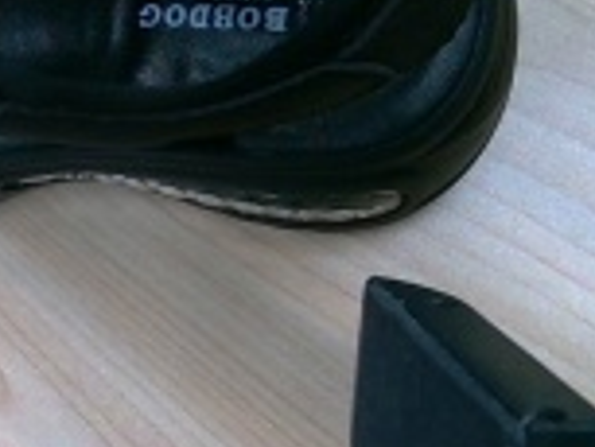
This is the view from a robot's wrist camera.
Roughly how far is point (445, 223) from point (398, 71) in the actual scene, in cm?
Around 7 centimetres.
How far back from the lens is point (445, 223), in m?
Around 0.19 metres.
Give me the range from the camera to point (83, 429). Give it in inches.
Around 7 inches.
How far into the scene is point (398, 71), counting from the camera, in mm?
Around 130 millimetres.
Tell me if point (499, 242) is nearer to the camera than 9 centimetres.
Nope.
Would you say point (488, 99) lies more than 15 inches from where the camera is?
Nope.
